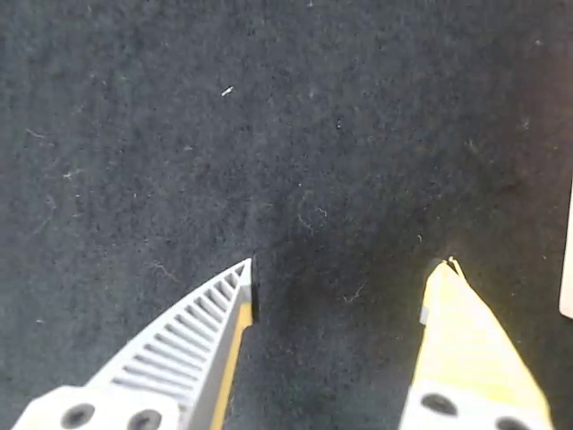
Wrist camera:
the spot at 78,300 depth estimate (cm): 14
viewer distance to the spot at 306,393 (cm): 14
the spot at 80,144 observed depth (cm): 14
the spot at 109,247 → the spot at 78,300 length (cm): 2
the spot at 210,117 distance from lens (cm): 14
